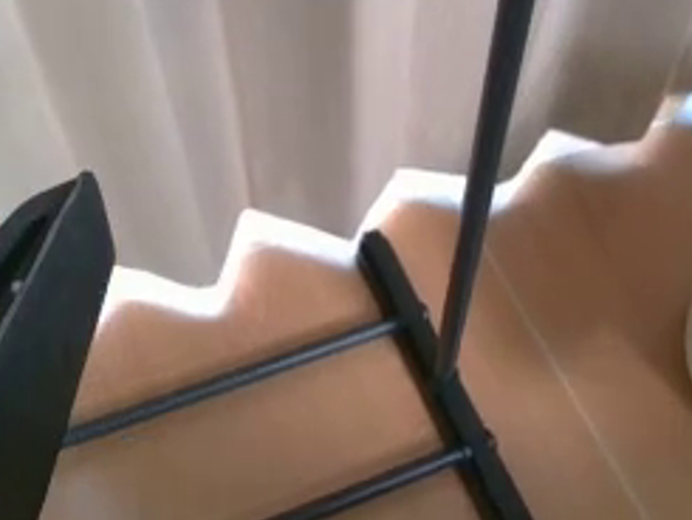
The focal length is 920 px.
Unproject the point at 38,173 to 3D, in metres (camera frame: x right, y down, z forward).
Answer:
(-0.278, -0.078, 0.852)

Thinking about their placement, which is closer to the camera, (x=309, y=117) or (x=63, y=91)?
(x=63, y=91)

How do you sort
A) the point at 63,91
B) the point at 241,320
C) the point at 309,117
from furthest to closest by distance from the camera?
the point at 241,320
the point at 309,117
the point at 63,91

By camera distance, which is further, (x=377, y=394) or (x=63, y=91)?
(x=377, y=394)

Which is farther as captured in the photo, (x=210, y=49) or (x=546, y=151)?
(x=546, y=151)

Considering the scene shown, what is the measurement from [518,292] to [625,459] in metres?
0.23

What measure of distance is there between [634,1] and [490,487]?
0.55 m

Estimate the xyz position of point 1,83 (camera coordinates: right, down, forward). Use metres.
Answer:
(-0.280, -0.145, 0.766)

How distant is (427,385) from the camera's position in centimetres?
100.6

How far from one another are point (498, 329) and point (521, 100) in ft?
0.86

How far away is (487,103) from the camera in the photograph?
2.105 feet

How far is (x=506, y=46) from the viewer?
23.45 inches

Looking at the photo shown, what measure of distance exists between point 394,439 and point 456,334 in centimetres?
15.4

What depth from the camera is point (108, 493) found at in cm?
95.7

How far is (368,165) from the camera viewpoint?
1.04 meters

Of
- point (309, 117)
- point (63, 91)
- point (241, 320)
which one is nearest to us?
point (63, 91)

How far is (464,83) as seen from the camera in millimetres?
1022

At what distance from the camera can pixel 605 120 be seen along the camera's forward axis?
1157mm

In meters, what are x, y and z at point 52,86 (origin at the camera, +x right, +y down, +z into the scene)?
(-0.252, -0.150, 0.808)

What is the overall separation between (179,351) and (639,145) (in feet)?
2.17

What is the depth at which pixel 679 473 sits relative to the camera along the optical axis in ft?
3.20

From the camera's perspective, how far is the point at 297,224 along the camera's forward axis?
110.9 centimetres

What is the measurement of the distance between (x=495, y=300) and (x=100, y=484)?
48.2 cm
